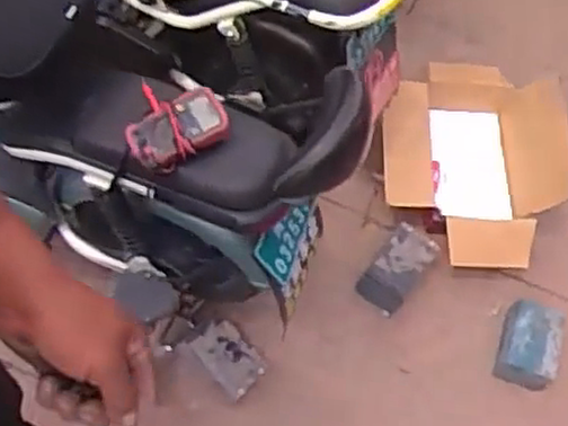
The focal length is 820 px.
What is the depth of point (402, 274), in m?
1.651
